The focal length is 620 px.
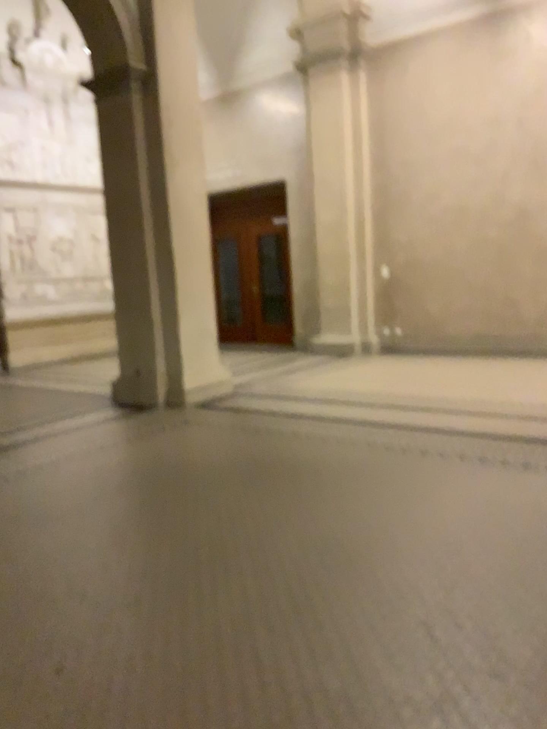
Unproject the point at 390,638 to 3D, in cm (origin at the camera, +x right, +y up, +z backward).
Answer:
(37, -89, -195)

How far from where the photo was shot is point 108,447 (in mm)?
4473

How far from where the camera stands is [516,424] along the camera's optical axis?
429cm

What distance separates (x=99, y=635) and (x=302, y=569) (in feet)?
2.60

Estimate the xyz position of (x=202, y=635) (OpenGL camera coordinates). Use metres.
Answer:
(-0.23, -0.91, -2.03)

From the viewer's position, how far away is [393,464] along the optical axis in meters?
3.68

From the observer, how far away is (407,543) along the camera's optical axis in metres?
2.61

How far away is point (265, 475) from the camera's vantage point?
3.62 metres

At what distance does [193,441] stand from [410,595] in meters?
2.52

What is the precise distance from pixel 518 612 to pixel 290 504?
1307mm

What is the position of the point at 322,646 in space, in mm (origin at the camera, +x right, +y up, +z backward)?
(155, -903, -1925)

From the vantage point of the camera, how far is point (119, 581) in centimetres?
244

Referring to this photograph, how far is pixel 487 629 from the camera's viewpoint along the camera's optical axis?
1974 mm

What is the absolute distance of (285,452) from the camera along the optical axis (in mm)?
4055

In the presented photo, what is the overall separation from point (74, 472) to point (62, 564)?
1347 millimetres

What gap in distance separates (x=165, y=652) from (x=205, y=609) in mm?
261

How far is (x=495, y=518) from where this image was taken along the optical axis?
2814mm
